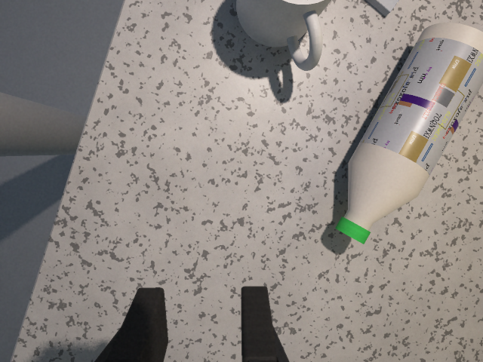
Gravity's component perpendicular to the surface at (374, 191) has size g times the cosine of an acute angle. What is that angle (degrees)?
Roughly 37°.
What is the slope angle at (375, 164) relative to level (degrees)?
Roughly 44°.
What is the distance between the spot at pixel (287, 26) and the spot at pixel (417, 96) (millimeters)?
Roughly 127 mm.
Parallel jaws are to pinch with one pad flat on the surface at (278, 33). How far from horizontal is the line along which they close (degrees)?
Roughly 0°.
